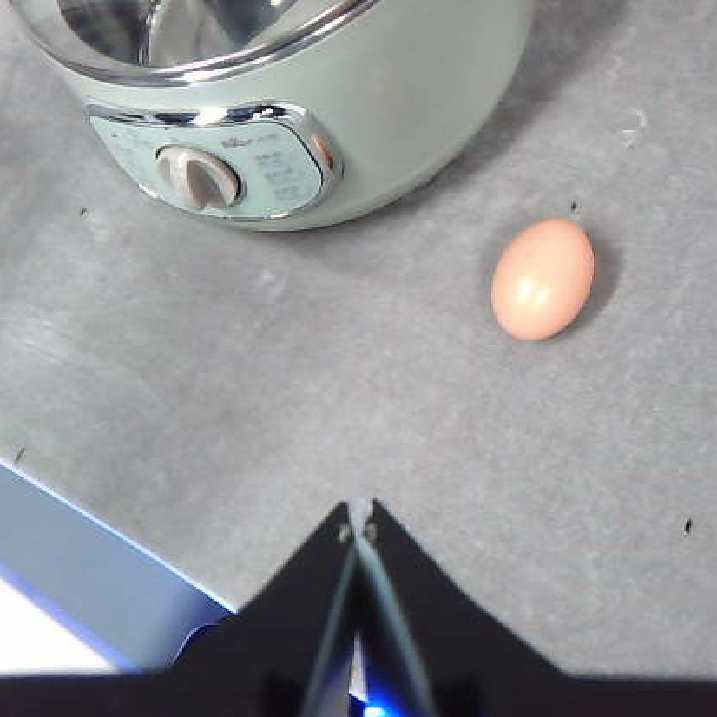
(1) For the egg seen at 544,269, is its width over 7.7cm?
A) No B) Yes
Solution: A
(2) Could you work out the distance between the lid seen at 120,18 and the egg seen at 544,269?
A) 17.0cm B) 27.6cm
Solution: B
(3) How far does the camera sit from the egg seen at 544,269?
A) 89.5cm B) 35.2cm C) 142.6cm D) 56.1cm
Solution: B
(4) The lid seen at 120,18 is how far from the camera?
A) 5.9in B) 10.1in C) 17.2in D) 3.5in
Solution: C
